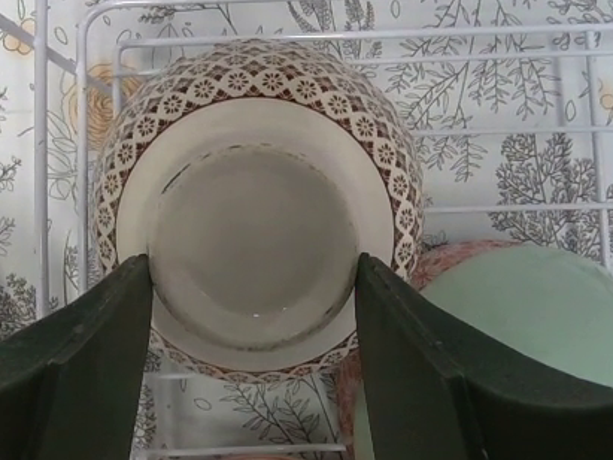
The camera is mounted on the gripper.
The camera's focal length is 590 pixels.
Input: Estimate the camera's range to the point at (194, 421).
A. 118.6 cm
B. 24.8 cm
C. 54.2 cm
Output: B
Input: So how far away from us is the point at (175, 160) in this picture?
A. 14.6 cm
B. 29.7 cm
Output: A
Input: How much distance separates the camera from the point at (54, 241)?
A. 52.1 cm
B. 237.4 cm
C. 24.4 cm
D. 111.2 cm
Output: C
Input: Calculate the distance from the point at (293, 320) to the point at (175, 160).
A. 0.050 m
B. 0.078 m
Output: A
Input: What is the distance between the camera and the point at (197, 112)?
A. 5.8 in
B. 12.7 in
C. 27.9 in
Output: A
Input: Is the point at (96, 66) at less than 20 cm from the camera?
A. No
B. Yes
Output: A
